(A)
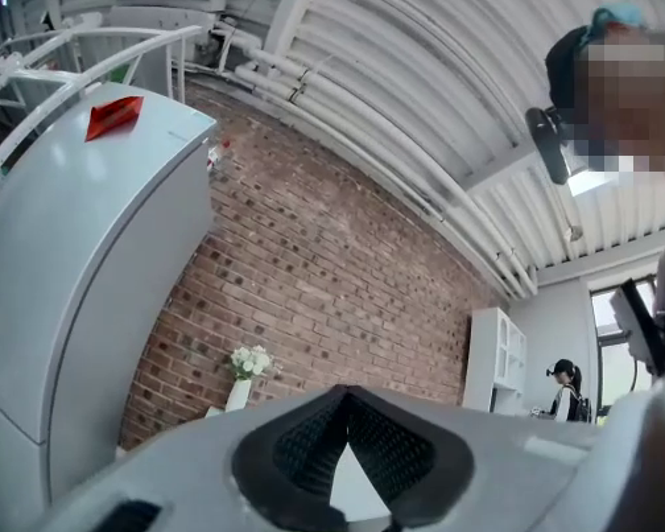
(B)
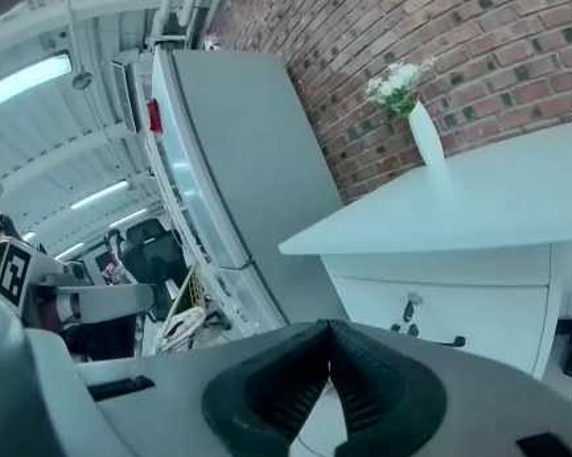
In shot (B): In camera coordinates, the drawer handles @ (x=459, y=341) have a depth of 0.18m.
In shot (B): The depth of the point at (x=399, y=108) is 0.48m.
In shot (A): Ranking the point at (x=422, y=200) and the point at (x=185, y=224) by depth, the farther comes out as the point at (x=422, y=200).
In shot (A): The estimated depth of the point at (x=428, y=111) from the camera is 1.31m.
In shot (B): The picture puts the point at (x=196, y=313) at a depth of 1.07m.
